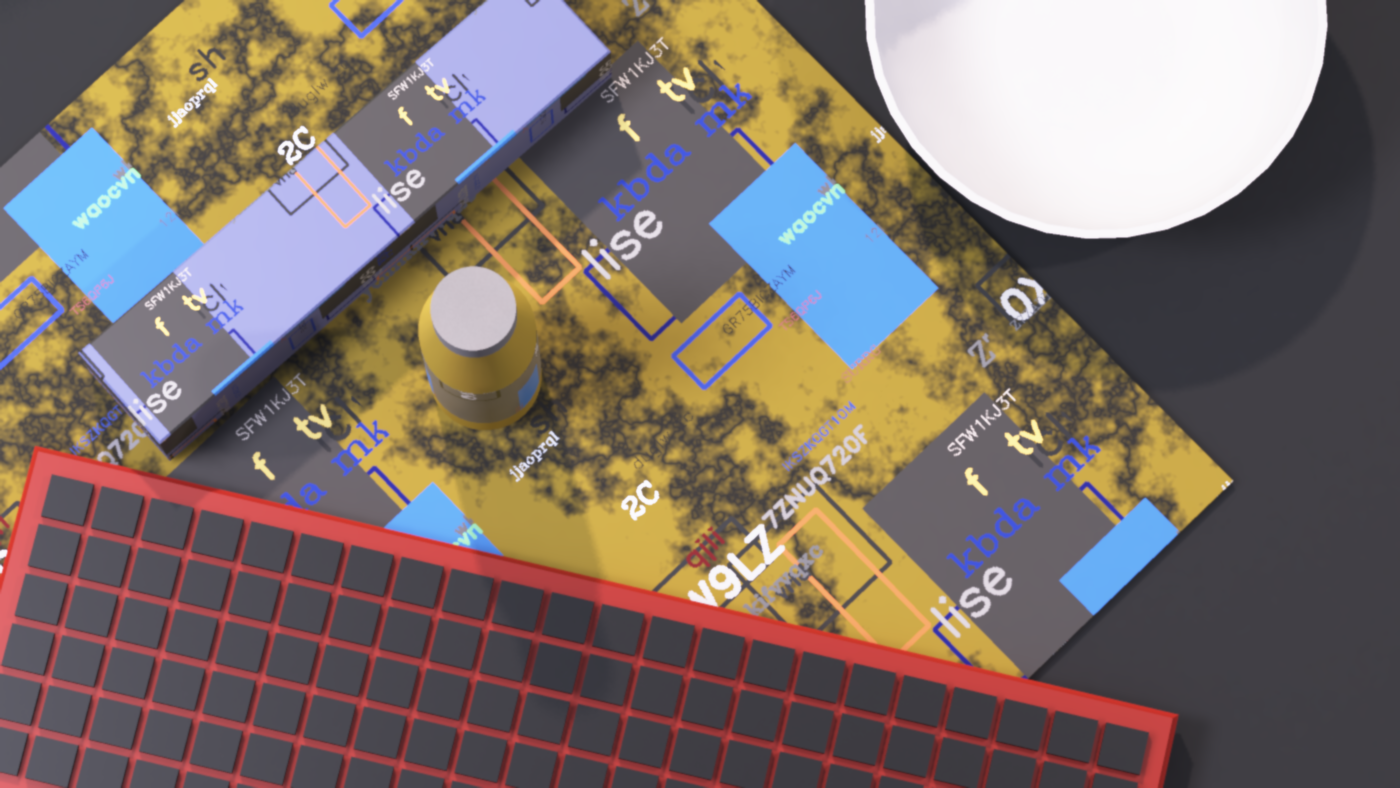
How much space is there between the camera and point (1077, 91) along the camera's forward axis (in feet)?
5.958

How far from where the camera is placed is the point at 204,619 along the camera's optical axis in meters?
1.759

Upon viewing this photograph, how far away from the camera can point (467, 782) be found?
5.748 ft

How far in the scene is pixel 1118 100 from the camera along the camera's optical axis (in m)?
1.816

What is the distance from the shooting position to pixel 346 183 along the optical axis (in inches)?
69.65

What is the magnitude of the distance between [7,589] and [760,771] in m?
0.285

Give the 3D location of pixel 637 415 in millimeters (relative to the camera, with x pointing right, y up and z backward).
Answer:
(-23, -8, -1792)

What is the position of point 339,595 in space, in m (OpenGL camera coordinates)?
(-0.133, -0.074, -1.761)

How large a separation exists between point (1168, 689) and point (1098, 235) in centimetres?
17.1

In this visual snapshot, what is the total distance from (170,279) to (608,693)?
0.222 metres

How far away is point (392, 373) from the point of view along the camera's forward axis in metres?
1.795

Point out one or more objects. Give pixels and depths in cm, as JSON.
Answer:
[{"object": "box", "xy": [345, 216], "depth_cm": 176.7}]

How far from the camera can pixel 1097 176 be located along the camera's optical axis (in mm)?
1805

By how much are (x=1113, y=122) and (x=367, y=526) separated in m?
0.321

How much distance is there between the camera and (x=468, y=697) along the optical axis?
5.767ft
